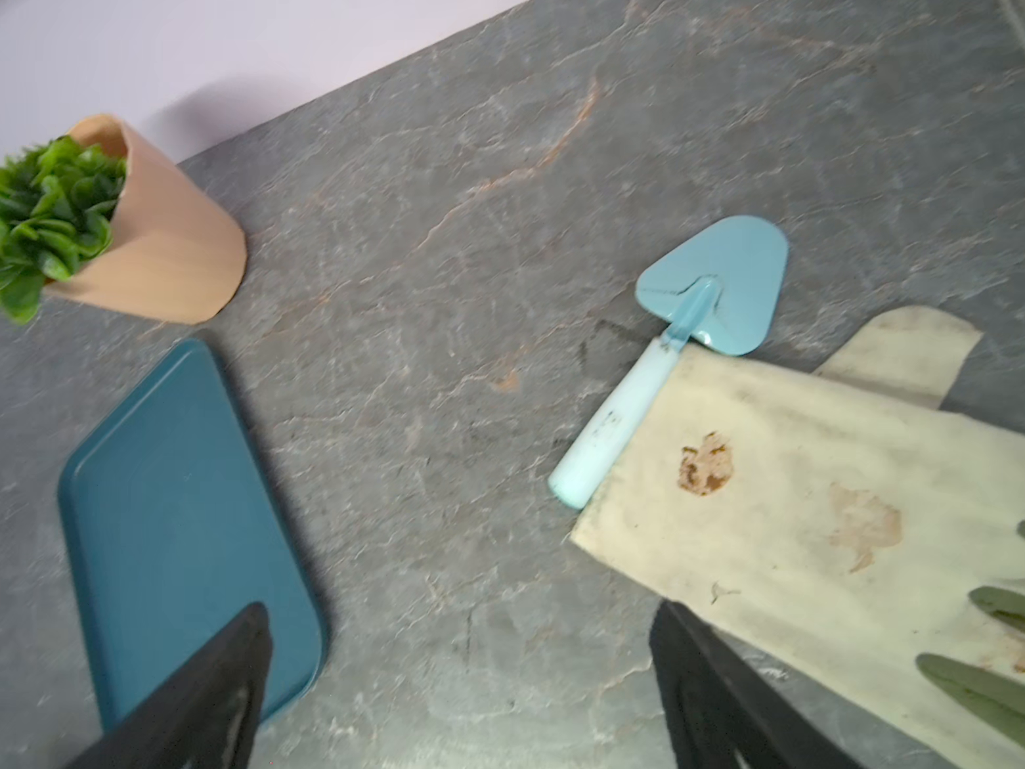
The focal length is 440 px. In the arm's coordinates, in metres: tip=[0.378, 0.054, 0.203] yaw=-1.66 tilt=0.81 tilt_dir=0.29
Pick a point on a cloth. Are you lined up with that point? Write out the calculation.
Cloth: at (857, 511)
Spot straight below the gripper: (577, 558)
Offset right in the image ~ 0.138 m
Offset up in the image ~ 0.026 m
Image right, in the arm's axes = (cos(yaw), sin(yaw)) = (cos(-1.66), sin(-1.66)) = (-0.089, -0.996)
Image up, in the arm's axes = (-sin(yaw), cos(yaw)) = (0.996, -0.089)
Move = offset right * image right + offset up * image up = 0.138 * (-0.089, -0.996) + 0.026 * (0.996, -0.089) = (0.014, -0.140) m
Target = tip + move = (0.378, 0.054) + (0.014, -0.140) = (0.392, -0.086) m
Distance to move = sqrt(0.014**2 + (-0.140)**2) = 0.141 m
Lined up (within 0.02 m)? 0.141 >= 0.02, so no
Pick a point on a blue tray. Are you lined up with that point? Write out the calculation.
Blue tray: at (178, 546)
Spot straight below the gripper: (577, 558)
Offset right in the image ~ -0.335 m
Offset up in the image ~ -0.003 m
Image right, in the arm's axes = (cos(yaw), sin(yaw)) = (cos(-1.66), sin(-1.66)) = (-0.089, -0.996)
Image up, in the arm's axes = (-sin(yaw), cos(yaw)) = (0.996, -0.089)
Move = offset right * image right + offset up * image up = -0.335 * (-0.089, -0.996) + (-0.003) * (0.996, -0.089) = (0.027, 0.334) m
Target = tip + move = (0.378, 0.054) + (0.027, 0.334) = (0.405, 0.388) m
Distance to move = sqrt(0.027**2 + 0.334**2) = 0.335 m
Lined up (within 0.02 m)? 0.335 >= 0.02, so no
